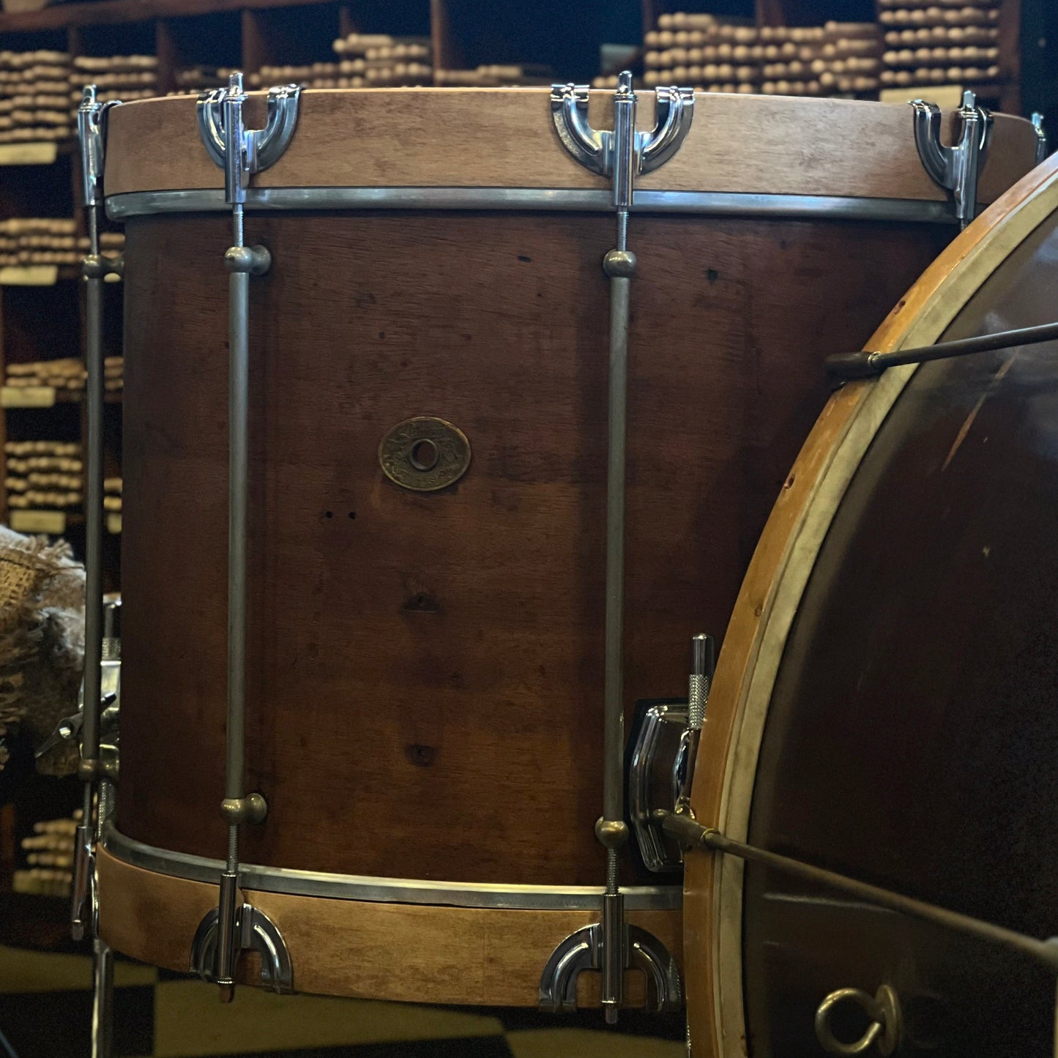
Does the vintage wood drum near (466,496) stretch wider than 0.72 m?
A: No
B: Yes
A
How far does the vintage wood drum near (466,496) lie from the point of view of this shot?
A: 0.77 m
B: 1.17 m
A
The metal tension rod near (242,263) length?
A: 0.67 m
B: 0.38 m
B
